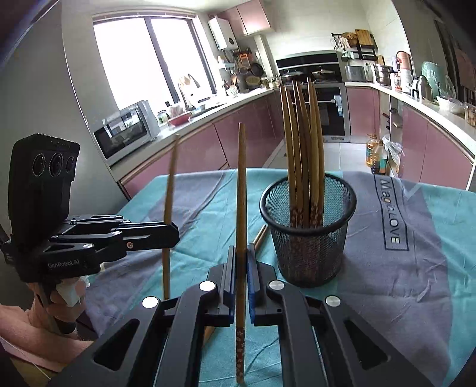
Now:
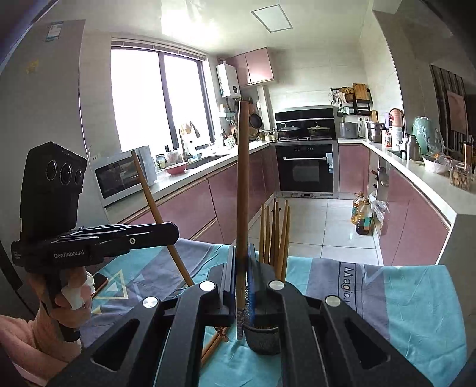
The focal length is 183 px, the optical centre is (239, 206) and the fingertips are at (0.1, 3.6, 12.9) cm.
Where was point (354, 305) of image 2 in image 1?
[402, 219]
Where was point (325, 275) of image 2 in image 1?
[362, 187]
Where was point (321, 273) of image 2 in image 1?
[356, 184]
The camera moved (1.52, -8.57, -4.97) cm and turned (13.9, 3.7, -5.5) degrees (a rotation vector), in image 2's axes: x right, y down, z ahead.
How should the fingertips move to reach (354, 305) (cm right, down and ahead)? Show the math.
Match in image 1: (402, 219)
Lens distortion: too large to triangulate
Depth ≈ 23.2 cm
Right of the camera ≈ 19.7 cm
Down from the camera ≈ 17.0 cm
Offset = (right, down, depth) − fingertips = (19.7, 17.0, 23.2) − (0.1, 3.6, 12.9) = (19.6, 13.4, 10.3) cm
If I closed now, would that point be between the fingertips? no
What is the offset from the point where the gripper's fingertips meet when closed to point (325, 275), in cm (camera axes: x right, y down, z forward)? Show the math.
Match in image 1: (362, 187)
Lens distortion: too large to triangulate
Depth ≈ 31.3 cm
Right of the camera ≈ 17.0 cm
Down from the camera ≈ 13.7 cm
Offset = (right, down, depth) − fingertips = (17.0, 13.7, 31.3) − (0.1, 3.6, 12.9) = (16.9, 10.1, 18.4) cm
If I closed now, would that point be between the fingertips? no
